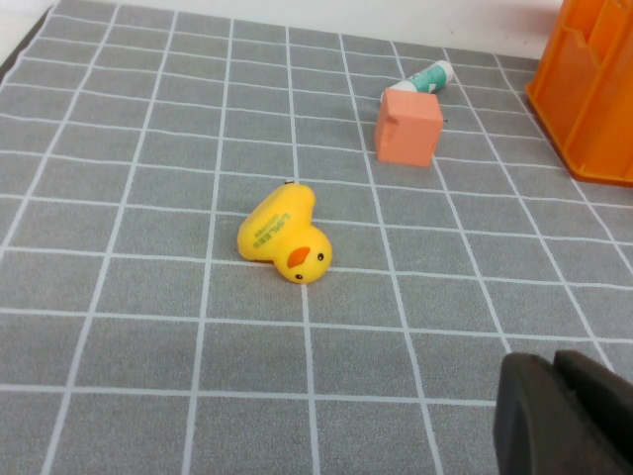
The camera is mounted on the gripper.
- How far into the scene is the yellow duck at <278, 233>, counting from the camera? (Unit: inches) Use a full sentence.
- The camera sees the yellow duck at <278, 233> at a depth of 11.6in.
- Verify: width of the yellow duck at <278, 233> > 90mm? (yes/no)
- no
